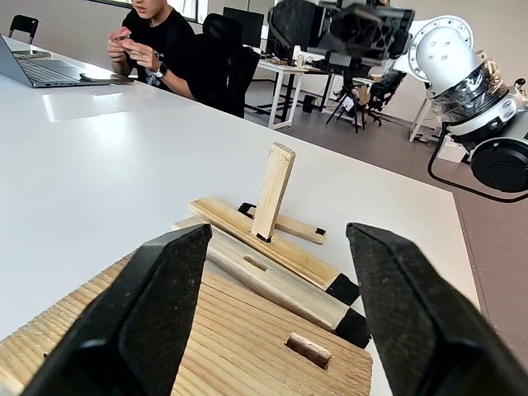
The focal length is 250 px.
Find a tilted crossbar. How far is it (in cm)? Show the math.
Location: (271, 191)
Edge pixels: (260, 238), (284, 145)
Apparent size = √((284 - 260)² + (238 - 145)²) = 96 px
Physical size ≈ 11.0 cm
Depth = focal length × physical size / apparent size = 250 × 11.0 / 96 = 28.6 cm
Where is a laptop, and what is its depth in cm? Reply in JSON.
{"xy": [49, 68], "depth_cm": 76.1}
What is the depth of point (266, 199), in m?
0.27
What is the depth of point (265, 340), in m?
0.19
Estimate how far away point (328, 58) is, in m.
0.23
